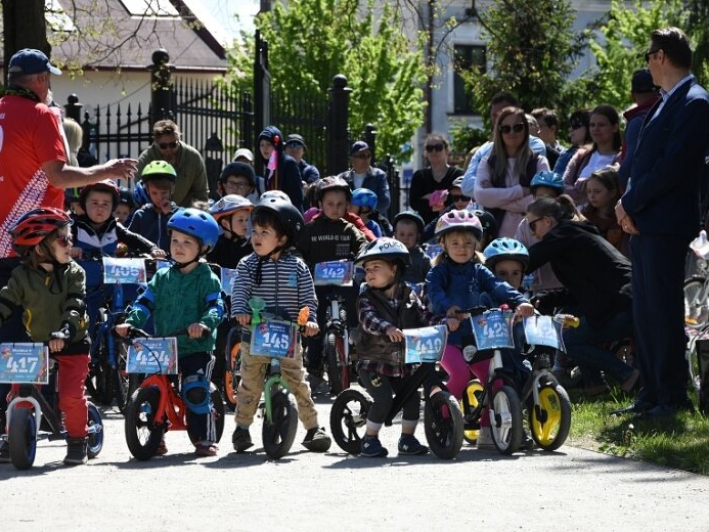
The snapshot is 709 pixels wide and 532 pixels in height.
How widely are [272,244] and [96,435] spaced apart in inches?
61.2

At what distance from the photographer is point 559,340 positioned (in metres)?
9.38

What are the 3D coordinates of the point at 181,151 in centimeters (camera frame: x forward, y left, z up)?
(1394, 152, 100)

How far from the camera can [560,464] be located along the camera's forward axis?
8.55 m

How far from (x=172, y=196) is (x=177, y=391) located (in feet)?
15.4

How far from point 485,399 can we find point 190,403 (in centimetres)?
173

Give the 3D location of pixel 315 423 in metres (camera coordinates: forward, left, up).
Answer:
(9.65, 0.24, -0.96)

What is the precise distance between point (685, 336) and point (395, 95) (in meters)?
41.7

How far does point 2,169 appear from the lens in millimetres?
9603

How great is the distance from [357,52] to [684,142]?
38231 millimetres

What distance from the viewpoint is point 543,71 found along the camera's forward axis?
141 ft

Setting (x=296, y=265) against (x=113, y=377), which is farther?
(x=113, y=377)

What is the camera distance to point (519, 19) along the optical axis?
22545 millimetres

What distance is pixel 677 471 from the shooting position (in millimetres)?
8186

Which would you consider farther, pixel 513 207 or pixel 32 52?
pixel 513 207

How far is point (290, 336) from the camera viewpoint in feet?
30.7

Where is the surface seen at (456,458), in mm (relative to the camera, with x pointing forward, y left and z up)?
(9062, -585, -1102)

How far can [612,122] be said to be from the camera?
13241 mm

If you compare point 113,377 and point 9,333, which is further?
point 113,377

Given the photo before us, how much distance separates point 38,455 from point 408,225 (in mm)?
4883

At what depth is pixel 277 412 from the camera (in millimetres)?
9203
